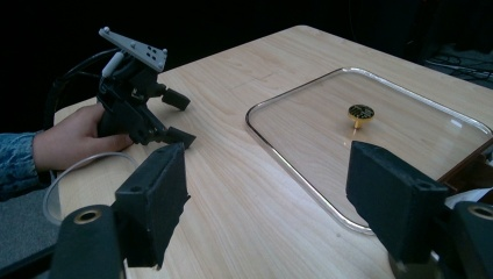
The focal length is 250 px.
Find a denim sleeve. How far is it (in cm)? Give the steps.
Pixel: (19, 179)
Opposite edges: (19, 134), (19, 194)
Size in pixels = 194 - 134 = 60 px
Actual size ≈ 7.5 cm
Distance = focal length · actual size / size in pixels = 250 · 7.5 / 60 = 31.2 cm
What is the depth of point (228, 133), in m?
0.371
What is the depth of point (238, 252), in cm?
24.0
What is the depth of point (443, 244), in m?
0.063
